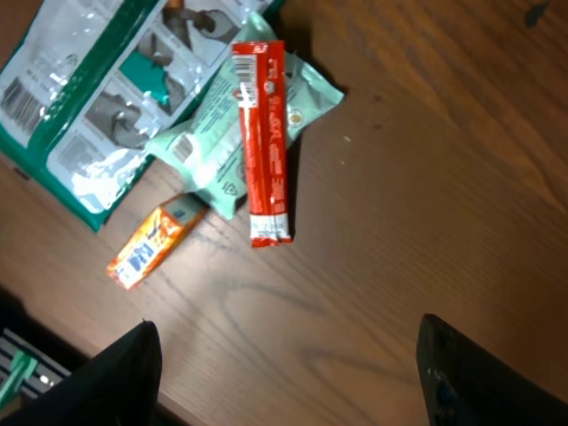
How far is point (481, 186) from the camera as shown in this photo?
0.928ft

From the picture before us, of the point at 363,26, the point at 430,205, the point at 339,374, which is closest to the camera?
the point at 363,26

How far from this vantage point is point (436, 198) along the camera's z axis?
0.952 ft

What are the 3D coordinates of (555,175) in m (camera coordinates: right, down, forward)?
(0.194, -0.027, 0.273)

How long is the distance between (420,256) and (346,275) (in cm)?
6.1

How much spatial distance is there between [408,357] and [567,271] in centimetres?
14.2

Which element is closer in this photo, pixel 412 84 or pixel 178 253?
pixel 412 84

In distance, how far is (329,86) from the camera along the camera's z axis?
0.269 metres

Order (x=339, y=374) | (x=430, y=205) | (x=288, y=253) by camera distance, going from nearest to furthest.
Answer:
(x=430, y=205) → (x=288, y=253) → (x=339, y=374)

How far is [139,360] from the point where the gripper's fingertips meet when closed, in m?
0.033

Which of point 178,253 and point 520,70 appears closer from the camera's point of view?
point 520,70

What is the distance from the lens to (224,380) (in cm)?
37.0

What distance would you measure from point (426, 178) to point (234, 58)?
0.530 feet

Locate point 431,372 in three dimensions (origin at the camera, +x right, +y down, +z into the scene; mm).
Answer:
(31, 34, 82)

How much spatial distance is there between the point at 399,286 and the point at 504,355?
0.354ft

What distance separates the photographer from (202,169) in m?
0.278

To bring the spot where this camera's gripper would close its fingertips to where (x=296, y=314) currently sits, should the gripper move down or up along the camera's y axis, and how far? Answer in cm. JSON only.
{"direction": "down", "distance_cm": 5.4}

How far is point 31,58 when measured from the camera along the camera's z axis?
0.287 m

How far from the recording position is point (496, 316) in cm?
31.1

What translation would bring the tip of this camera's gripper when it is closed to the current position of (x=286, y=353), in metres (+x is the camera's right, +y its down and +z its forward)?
(0.004, 0.094, 0.256)

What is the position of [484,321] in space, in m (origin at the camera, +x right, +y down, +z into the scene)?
(0.164, 0.089, 0.314)

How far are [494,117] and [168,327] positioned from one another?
1.061 feet

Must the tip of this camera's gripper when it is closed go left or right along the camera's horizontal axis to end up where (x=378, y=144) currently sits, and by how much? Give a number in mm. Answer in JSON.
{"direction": "right", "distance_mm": 70}

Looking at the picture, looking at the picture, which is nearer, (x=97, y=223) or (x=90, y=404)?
(x=90, y=404)

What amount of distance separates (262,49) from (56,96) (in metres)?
0.170

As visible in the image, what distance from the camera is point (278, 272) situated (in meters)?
0.328

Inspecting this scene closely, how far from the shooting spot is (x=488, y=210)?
287mm
